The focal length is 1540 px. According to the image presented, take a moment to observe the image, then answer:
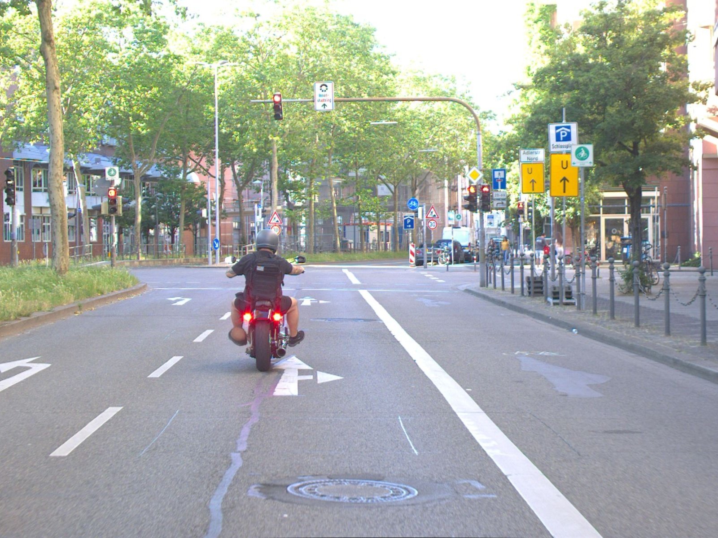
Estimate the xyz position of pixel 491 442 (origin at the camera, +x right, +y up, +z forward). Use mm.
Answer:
(1020, -1332, 11876)

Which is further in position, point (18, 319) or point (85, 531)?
point (18, 319)

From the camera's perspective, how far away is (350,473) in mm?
10262

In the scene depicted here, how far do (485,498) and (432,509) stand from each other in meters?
0.38

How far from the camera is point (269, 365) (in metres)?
16.7

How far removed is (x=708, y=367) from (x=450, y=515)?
985cm

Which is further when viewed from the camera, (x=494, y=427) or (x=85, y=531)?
(x=494, y=427)

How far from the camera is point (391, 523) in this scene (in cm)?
847

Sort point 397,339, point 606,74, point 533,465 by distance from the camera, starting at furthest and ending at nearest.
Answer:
point 606,74
point 397,339
point 533,465

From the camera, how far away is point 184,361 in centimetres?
1951

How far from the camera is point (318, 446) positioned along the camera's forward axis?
455 inches

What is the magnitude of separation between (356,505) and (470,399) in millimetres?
6130

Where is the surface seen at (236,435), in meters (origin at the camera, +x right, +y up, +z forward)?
(-0.98, -1.33, 12.38)

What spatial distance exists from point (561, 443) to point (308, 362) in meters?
8.03

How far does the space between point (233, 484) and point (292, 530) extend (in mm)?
1647

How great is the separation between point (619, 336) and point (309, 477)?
46.7 feet

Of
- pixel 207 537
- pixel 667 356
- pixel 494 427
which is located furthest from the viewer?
pixel 667 356

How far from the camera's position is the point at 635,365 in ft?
63.4

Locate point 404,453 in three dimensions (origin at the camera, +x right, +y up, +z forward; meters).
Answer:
(0.33, -1.34, 11.19)

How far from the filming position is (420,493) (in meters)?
9.56

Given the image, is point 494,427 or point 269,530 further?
point 494,427

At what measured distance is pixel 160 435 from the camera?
1218cm

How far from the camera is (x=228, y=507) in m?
8.88
